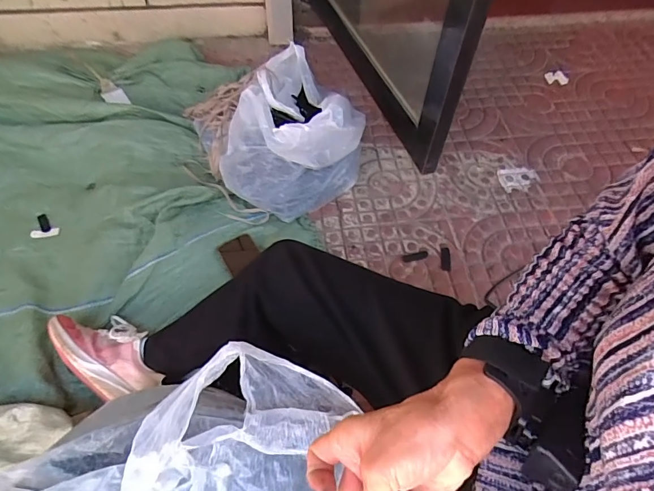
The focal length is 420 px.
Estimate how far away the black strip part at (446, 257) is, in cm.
91.3
